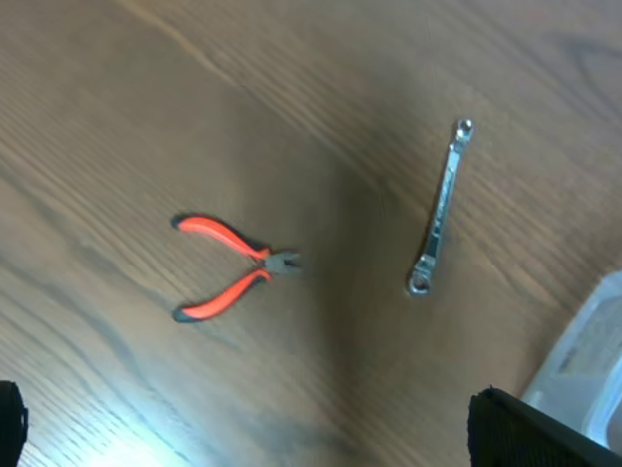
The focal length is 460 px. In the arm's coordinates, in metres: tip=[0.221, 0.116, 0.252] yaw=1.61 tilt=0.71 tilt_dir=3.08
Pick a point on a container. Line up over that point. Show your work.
Container: at (611, 386)
Where the gripper would land: (217, 375)
Gap right in the picture ≈ 0.238 m
Gap up in the picture ≈ -0.003 m
Picture right, in the arm's axes = (cos(yaw), sin(yaw)) = (cos(1.61), sin(1.61)) = (-0.039, 0.999)
Picture up, in the arm's axes = (-sin(yaw), cos(yaw)) = (-0.999, -0.039)
Move = gap right · picture right + gap up · picture up = 0.238 · (-0.039, 0.999) + (-0.003) · (-0.999, -0.039) = (-0.006, 0.238) m
New position = tip + move = (0.221, 0.116) + (-0.006, 0.238) = (0.215, 0.354) m
Distance to move = √((-0.006)² + 0.238²) = 0.238 m
Lined up to begin with (within 0.02 m)? 0.238 ≥ 0.02, so no
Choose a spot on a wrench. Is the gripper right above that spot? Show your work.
Wrench: at (420, 275)
Where the gripper would land: (217, 375)
Gap right in the picture ≈ 0.166 m
Gap up in the picture ≈ 0.081 m
Picture right, in the arm's axes = (cos(yaw), sin(yaw)) = (cos(1.61), sin(1.61)) = (-0.039, 0.999)
Picture up, in the arm's axes = (-sin(yaw), cos(yaw)) = (-0.999, -0.039)
Move = gap right · picture right + gap up · picture up = 0.166 · (-0.039, 0.999) + 0.081 · (-0.999, -0.039) = (-0.087, 0.163) m
New position = tip + move = (0.221, 0.116) + (-0.087, 0.163) = (0.134, 0.279) m
Distance to move = √((-0.087)² + 0.163²) = 0.185 m
Lined up (within 0.02 m)? 0.185 ≥ 0.02, so no
